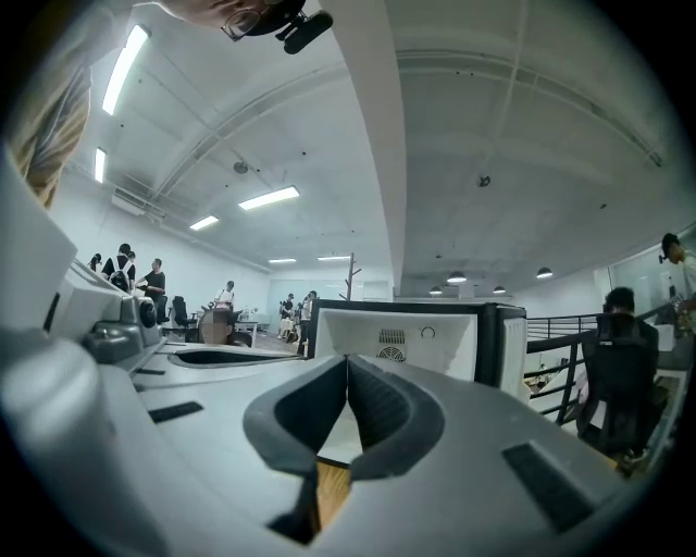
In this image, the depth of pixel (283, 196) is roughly 7.1 ft.
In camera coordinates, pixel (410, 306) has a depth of 1.1 ft.
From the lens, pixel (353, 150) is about 7.1 ft away.
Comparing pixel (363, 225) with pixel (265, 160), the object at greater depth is pixel (363, 225).
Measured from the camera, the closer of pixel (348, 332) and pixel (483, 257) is pixel (348, 332).
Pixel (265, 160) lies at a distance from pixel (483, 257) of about 19.9 ft.
